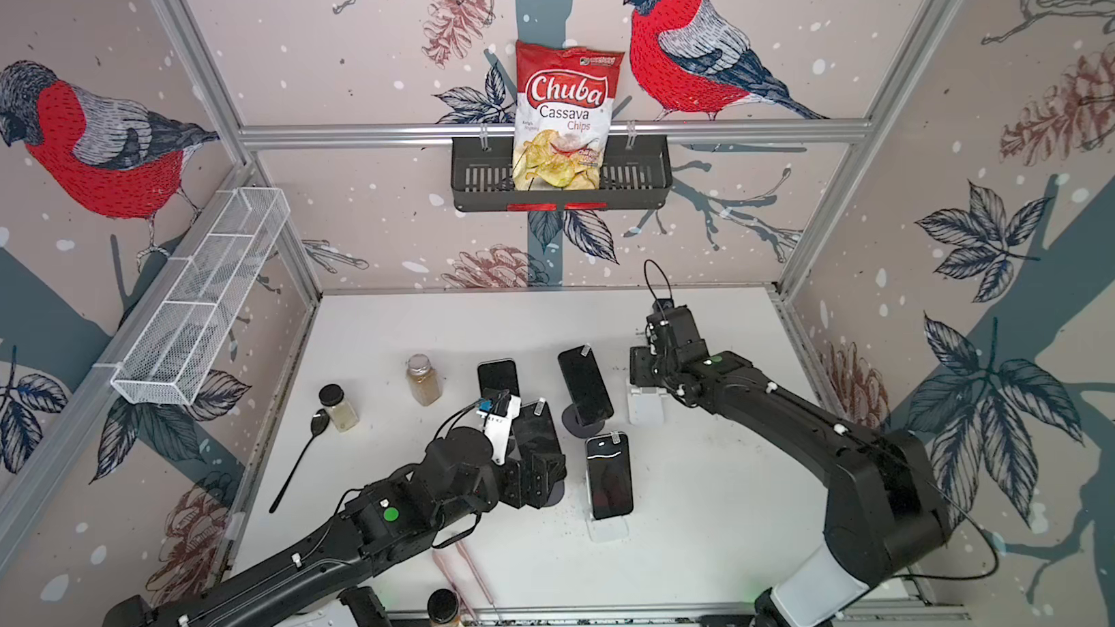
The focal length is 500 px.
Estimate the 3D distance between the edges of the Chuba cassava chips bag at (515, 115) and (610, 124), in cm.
16.7
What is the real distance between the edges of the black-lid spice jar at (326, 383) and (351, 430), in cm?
10.9
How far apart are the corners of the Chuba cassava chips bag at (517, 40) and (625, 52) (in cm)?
18.5
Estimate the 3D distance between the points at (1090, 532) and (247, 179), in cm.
138.1
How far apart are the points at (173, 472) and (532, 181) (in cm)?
77.1
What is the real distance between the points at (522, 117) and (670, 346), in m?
0.48
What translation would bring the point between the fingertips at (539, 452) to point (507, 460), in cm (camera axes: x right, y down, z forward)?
-4.5, -1.2, -9.2
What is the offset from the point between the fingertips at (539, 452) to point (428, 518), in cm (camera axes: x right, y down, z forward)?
-12.8, 2.8, -18.4
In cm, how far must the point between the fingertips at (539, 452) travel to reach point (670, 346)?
24.6
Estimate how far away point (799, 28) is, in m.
0.84
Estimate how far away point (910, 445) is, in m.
0.47
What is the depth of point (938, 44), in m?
0.82
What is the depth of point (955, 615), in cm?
78.6
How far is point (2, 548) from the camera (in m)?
0.50
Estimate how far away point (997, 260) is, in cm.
69.9
